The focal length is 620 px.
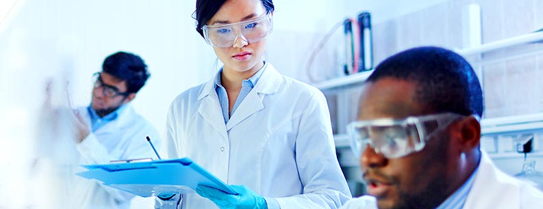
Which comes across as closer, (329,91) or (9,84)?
(9,84)

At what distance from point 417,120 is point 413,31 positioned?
6.35ft

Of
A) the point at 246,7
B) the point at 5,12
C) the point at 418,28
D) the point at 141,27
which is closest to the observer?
the point at 246,7

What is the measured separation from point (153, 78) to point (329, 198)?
3.73 feet

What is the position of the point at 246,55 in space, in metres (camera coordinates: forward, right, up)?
(1.46, -0.06, 0.11)

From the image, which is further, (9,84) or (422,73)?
(9,84)

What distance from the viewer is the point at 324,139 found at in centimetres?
147

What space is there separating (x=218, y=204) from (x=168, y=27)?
1215 mm

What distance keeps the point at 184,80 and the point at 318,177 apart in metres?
1.12

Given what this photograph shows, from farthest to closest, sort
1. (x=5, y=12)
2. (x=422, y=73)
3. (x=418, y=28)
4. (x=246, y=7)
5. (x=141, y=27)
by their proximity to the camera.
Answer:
(x=418, y=28), (x=141, y=27), (x=5, y=12), (x=246, y=7), (x=422, y=73)

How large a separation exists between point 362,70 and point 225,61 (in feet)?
4.94

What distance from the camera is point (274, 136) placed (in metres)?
1.49

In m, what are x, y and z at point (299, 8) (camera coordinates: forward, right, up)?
(2.88, 0.13, 0.44)

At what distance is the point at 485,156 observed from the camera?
3.34 ft

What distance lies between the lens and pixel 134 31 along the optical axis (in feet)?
7.42

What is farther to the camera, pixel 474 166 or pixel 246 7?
pixel 246 7

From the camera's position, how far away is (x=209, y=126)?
1565 millimetres

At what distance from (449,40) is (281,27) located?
2.81 feet

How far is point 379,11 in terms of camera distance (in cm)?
296

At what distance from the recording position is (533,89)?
2.25 meters

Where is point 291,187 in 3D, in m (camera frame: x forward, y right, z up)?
(1.49, 0.05, -0.20)

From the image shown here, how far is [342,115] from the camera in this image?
3.23 m

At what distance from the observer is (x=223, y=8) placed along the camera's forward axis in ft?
4.79
